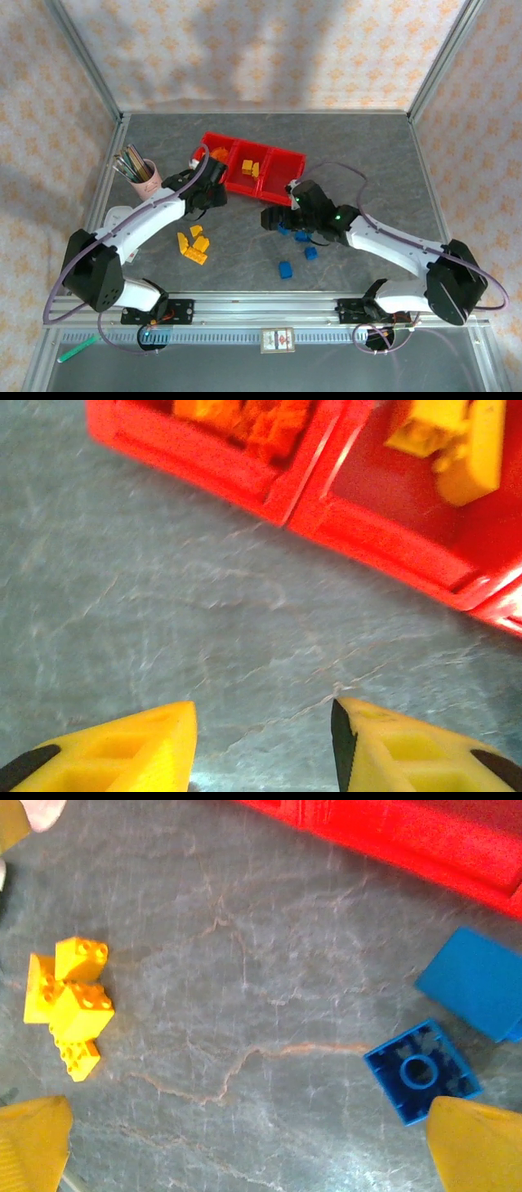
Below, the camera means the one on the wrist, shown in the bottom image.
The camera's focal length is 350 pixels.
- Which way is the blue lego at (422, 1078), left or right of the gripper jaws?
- right
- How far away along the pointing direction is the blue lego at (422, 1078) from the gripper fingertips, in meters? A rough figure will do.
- 0.05 m
